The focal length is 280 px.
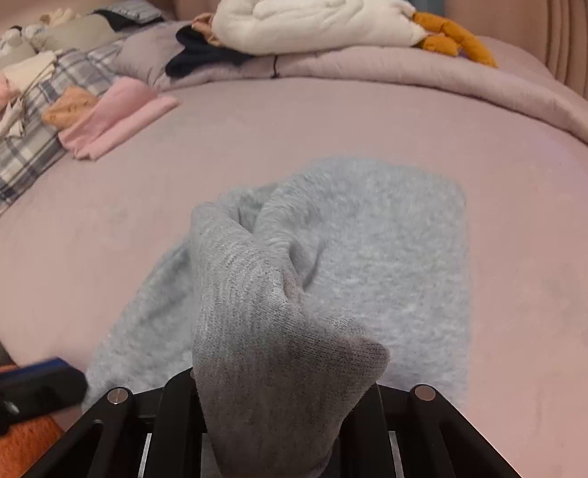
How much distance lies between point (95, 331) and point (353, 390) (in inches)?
8.97

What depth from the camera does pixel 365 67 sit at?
512mm

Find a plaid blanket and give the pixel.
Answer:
(2, 167)

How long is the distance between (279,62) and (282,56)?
0.019m

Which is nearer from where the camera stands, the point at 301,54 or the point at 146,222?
the point at 146,222

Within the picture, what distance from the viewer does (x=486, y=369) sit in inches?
5.28

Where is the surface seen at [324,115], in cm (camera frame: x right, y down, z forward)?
(5.1, -19.6, 40.9)

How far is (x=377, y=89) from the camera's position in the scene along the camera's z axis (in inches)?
19.44

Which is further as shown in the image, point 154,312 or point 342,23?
point 342,23

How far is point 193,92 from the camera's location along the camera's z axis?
24.93 inches

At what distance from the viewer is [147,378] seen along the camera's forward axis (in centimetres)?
11.1

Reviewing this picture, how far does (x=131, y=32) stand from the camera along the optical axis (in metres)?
0.803

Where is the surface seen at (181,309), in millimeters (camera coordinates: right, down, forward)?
(-64, 40, 144)

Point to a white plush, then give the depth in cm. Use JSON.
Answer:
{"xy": [315, 19], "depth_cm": 46.3}

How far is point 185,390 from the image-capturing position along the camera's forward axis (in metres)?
0.068

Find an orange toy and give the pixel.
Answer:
(454, 37)

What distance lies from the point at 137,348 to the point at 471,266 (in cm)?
24.1

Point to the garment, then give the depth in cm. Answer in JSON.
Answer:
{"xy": [360, 234], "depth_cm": 15.9}

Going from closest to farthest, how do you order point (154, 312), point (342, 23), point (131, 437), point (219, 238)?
point (131, 437), point (219, 238), point (154, 312), point (342, 23)

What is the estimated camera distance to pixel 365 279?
0.140 metres

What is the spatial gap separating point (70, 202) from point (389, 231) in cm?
47.0

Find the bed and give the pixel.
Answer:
[539, 256]
